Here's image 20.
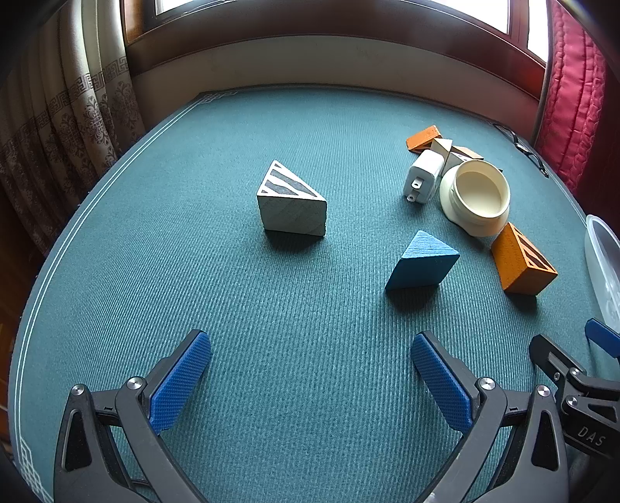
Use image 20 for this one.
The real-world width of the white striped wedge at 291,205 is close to 0.039 m.
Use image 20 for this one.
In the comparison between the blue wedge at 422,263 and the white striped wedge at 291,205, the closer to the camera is the blue wedge.
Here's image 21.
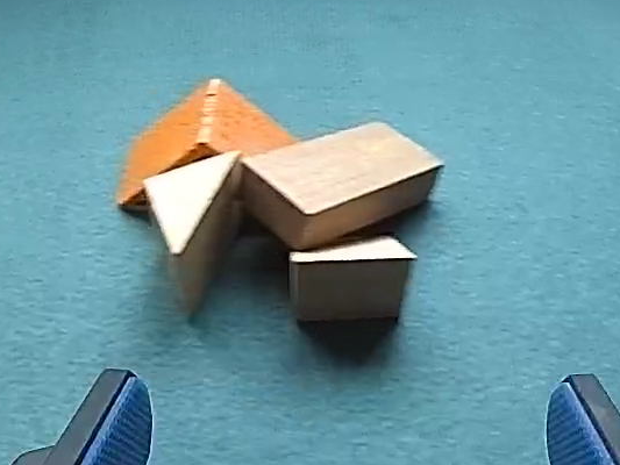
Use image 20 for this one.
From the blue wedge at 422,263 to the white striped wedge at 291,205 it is 0.077 m.
